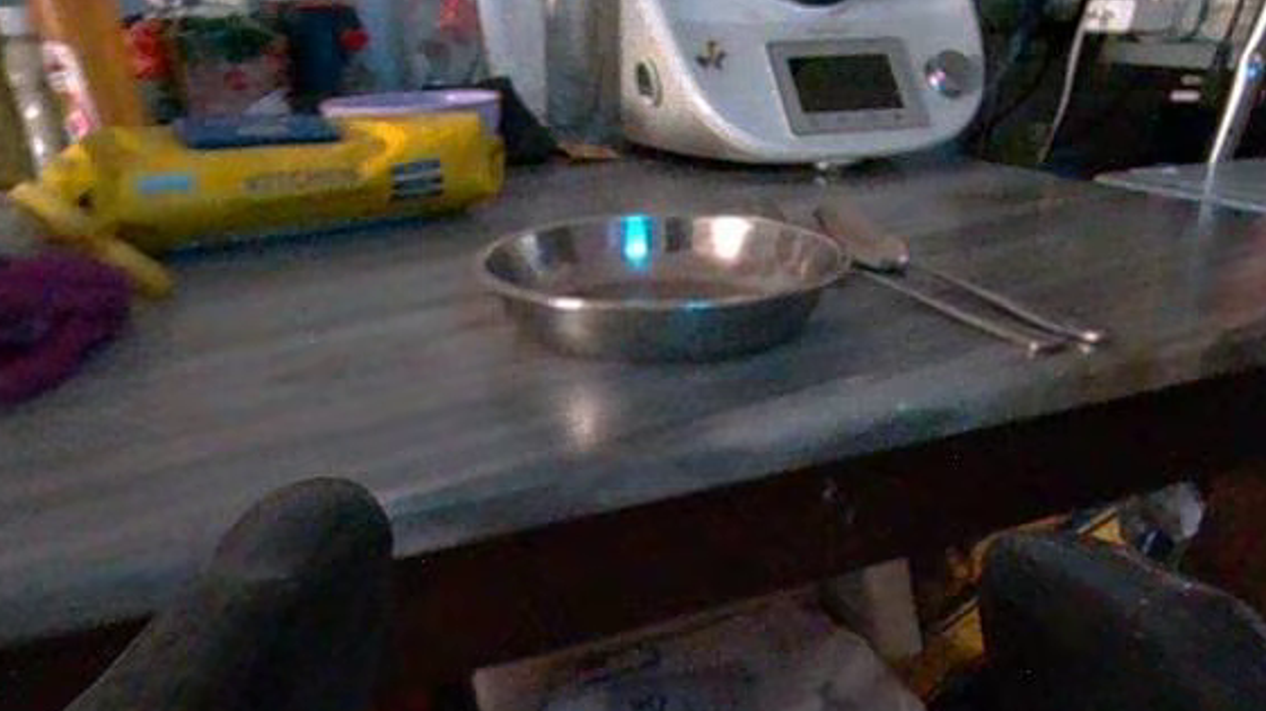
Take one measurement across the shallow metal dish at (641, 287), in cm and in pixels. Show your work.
Real size ≈ 12.7 cm
Edge pixels: (490, 287), (824, 287)
Size in the image = 824 - 490 = 334 px
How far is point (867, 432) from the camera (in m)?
0.306
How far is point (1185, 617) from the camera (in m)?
0.073
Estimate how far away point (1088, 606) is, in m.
0.081
